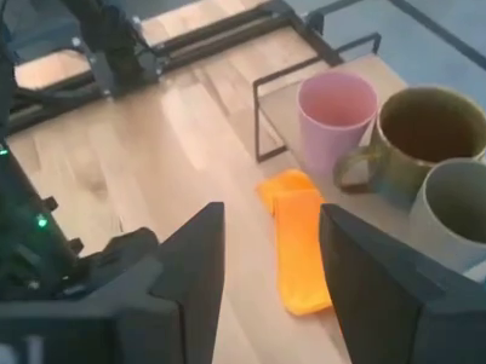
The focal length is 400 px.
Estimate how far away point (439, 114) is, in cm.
40.8
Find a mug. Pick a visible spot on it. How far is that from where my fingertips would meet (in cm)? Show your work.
Where the fingertips would meet: at (280, 226), depth ≈ 10.9 cm
Mug: at (432, 130), depth ≈ 42.0 cm
Forward = object depth − fingertip depth = 42.0 − 10.9 = 31.1 cm
Right of the fingertips ≈ 19.2 cm
Down from the fingertips ≈ -5.0 cm
Straight-line distance = √(forward² + right² + down²) = √(31.1² + 19.2² + (-5.0)²) = 36.9 cm
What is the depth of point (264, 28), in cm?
85.5
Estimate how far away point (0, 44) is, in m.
0.278
